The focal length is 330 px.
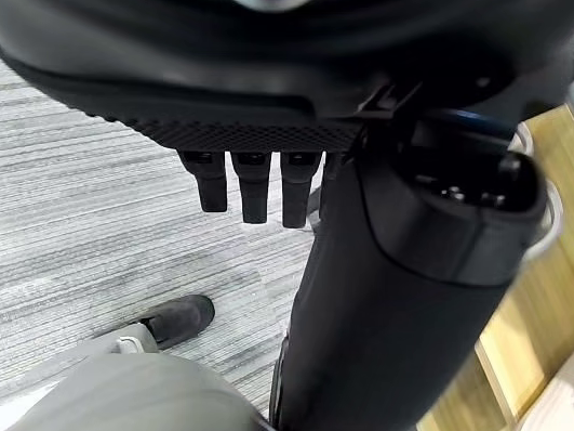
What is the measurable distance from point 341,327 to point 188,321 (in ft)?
1.600

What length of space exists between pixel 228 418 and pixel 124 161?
1.731 ft

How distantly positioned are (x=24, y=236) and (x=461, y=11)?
599mm

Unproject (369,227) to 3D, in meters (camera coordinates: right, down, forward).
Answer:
(0.013, 0.002, 0.054)

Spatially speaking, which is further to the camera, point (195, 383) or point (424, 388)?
point (195, 383)

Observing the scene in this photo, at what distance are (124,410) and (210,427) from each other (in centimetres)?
3.2

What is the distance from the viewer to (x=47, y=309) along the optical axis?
1.551ft

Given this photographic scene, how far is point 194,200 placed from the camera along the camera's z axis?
0.560m

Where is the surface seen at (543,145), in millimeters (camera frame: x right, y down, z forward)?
(375, -102, 488)

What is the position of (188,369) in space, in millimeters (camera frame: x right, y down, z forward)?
(-29, 46, 99)

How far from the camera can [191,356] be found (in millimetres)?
514

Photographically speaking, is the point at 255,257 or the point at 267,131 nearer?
the point at 267,131

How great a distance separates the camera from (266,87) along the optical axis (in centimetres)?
5.2

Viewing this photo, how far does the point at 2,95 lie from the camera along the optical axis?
497mm

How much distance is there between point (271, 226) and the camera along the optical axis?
0.602 metres

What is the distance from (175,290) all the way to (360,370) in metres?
0.506

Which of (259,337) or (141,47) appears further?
(259,337)

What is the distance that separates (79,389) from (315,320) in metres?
0.096

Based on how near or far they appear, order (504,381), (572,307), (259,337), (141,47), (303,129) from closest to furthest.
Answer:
1. (141,47)
2. (303,129)
3. (504,381)
4. (572,307)
5. (259,337)

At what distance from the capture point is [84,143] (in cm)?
52.2

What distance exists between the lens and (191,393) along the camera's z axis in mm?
93

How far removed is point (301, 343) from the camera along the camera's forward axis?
7.6 cm

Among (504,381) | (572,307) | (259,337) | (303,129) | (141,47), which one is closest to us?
(141,47)
